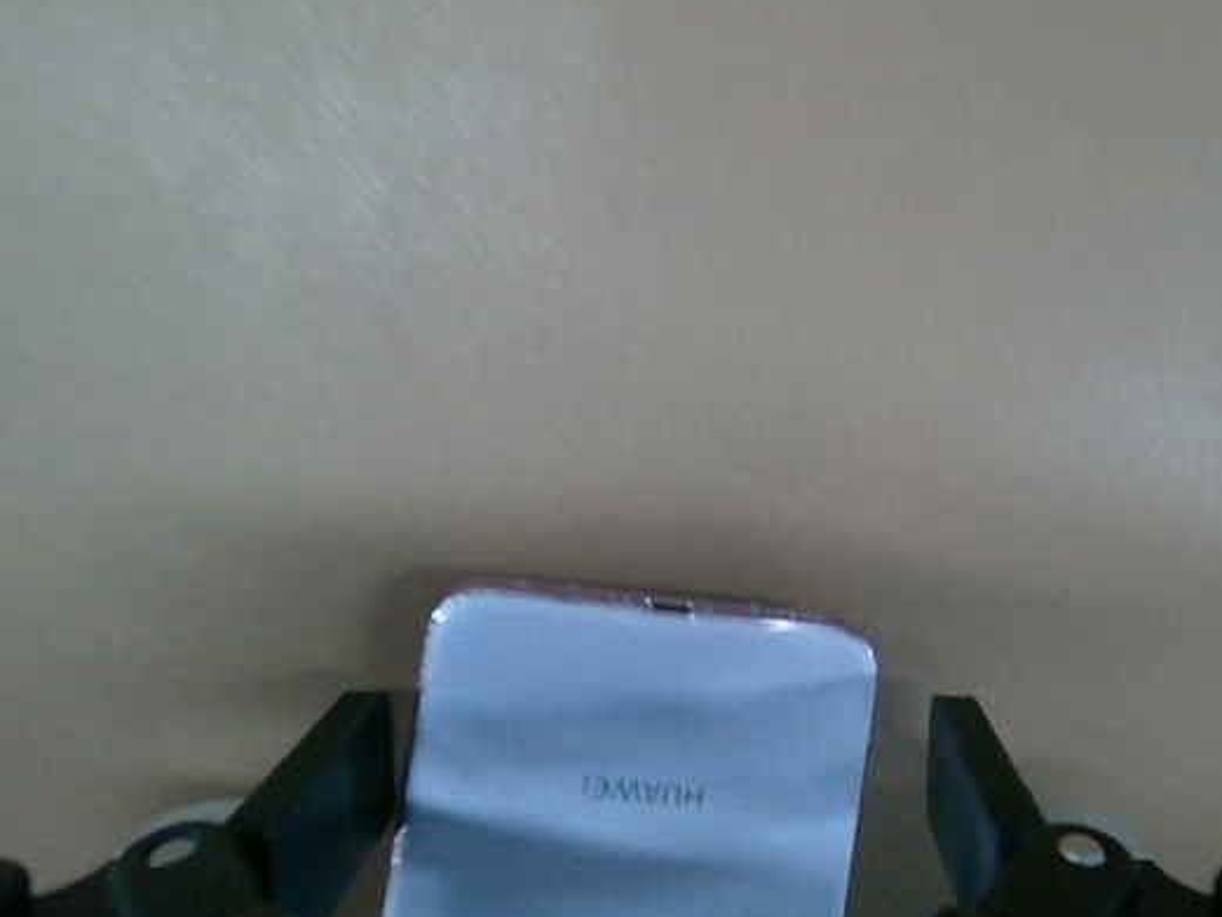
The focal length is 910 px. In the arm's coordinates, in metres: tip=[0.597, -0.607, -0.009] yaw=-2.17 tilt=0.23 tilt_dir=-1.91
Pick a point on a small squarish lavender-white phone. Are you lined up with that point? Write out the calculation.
Small squarish lavender-white phone: at (636, 761)
Going straight down, the gripper lands at: (663, 717)
Error right in the picture ~ -0.009 m
Error up in the picture ~ 0.005 m, after correcting for the viewing angle (in raw pixels, the point is below the landing spot)
Picture right, in the arm's axes = (cos(yaw), sin(yaw)) = (cos(-2.17), sin(-2.17)) = (-0.564, -0.826)
Picture up, in the arm's axes = (-sin(yaw), cos(yaw)) = (0.826, -0.564)
Move = error right * picture right + error up * picture up = -0.009 * (-0.564, -0.826) + 0.005 * (0.826, -0.564) = (0.009, 0.005) m
New position = tip + move = (0.597, -0.607) + (0.009, 0.005) = (0.606, -0.602) m
Distance to move = sqrt(0.009**2 + 0.005**2) = 0.010 m
Lined up (within 0.02 m)? 0.010 < 0.02, so yes
